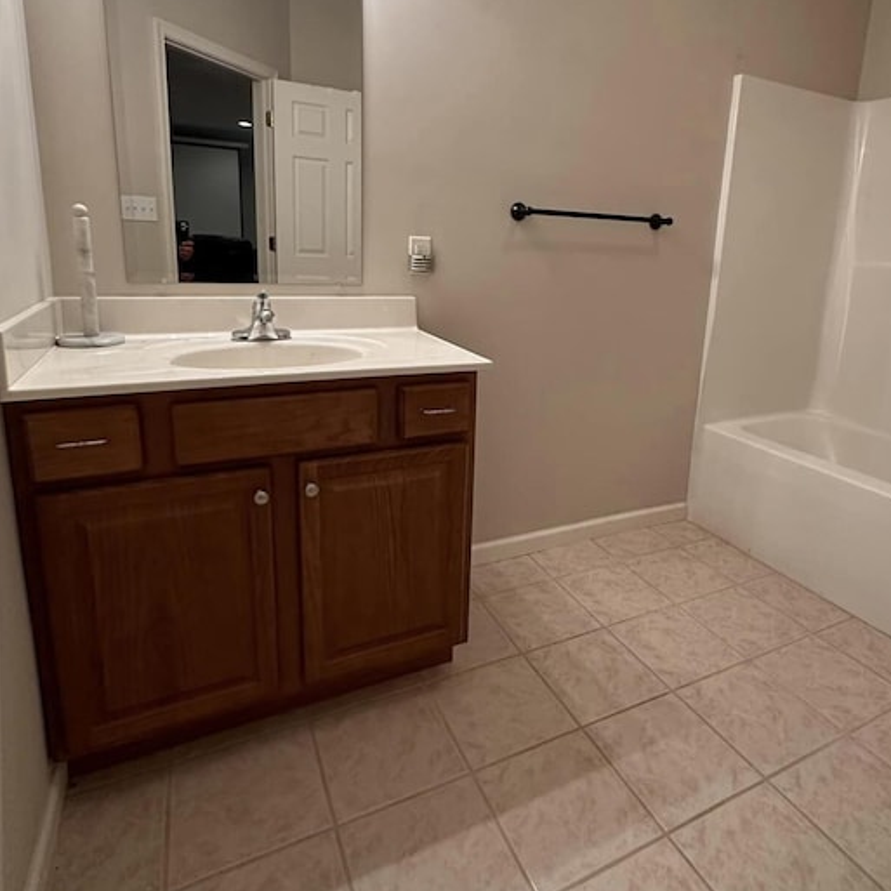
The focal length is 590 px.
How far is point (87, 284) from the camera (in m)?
1.30
